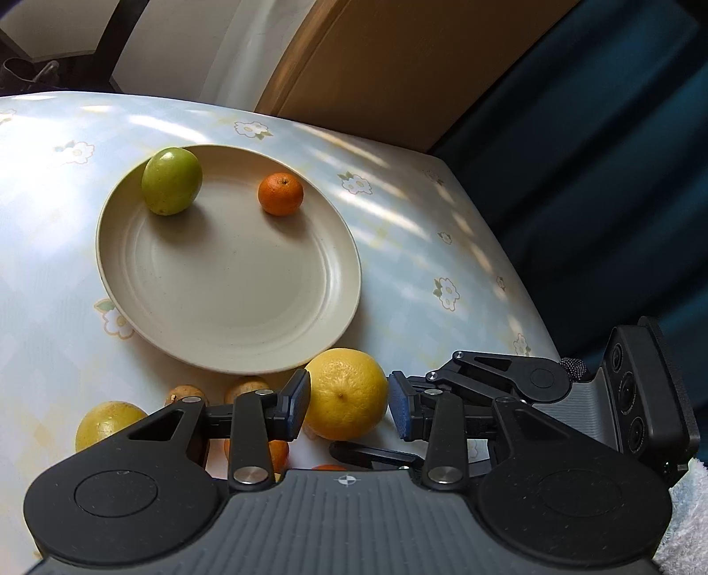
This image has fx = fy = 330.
Which is closest to the camera between the point at (393,346) and the large round yellow citrus fruit @ (345,394)? The large round yellow citrus fruit @ (345,394).
Using depth, how far is the point at (599,220) from the large round yellow citrus fruit @ (345,394) (centimeters)? 54.1 cm.
Which of the point at (309,444) and the point at (234,388) is the camera farther from? The point at (309,444).
Find the distance between the point at (555,320) and the camera. In centimeters, please. 52.8 cm.
For this image, determine the depth of the point at (537,167). In centimeters, please. 49.5 cm.
Which one is deeper in the image, the point at (599,220) or the point at (340,288)? The point at (599,220).
